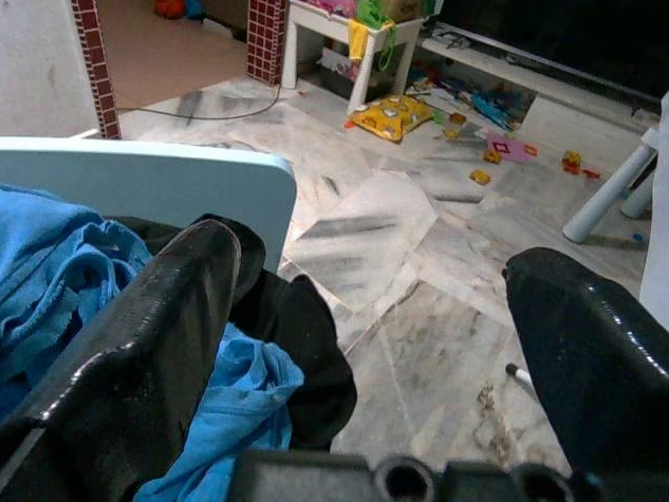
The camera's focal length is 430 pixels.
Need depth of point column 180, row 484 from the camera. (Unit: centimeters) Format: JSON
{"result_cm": 21.1}
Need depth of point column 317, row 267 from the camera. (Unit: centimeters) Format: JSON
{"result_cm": 114.5}
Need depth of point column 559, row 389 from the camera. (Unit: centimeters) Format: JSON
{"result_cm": 7.9}
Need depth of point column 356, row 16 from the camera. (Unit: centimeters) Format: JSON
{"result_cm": 153.8}
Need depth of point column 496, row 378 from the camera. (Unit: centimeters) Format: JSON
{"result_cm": 99.8}
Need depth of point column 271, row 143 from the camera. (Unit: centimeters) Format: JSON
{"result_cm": 150.6}
